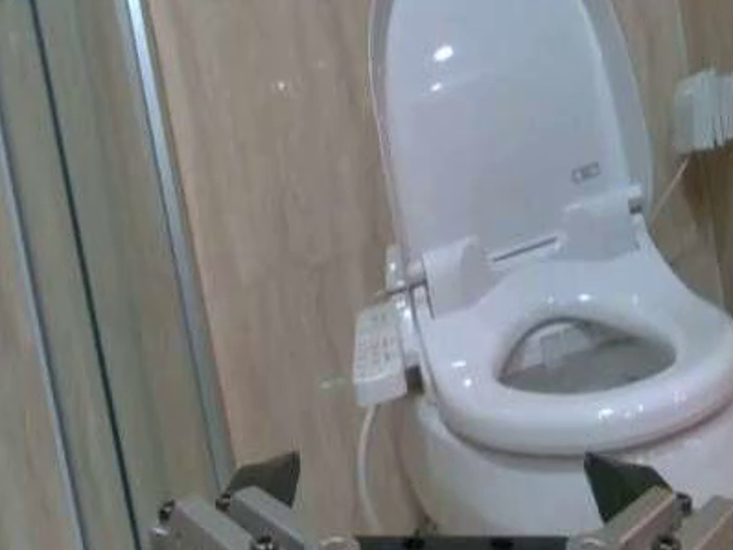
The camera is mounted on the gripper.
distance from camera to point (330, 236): 47.2 inches.
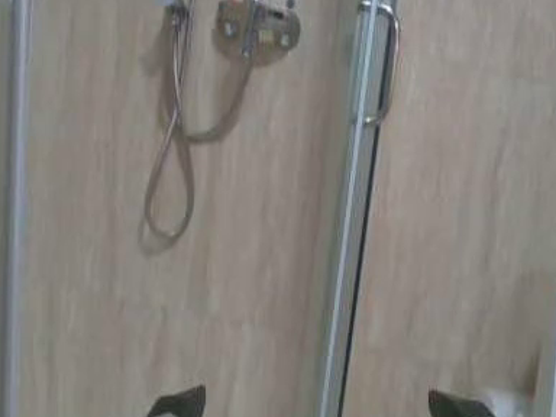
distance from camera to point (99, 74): 48.3 inches.
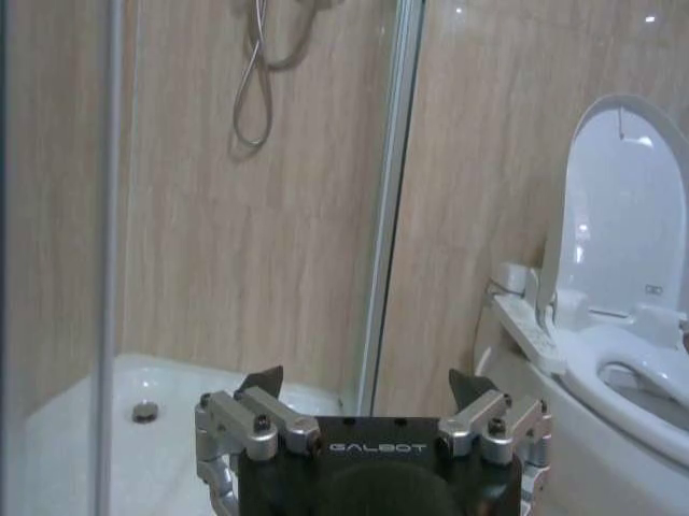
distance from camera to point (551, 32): 45.7 inches.
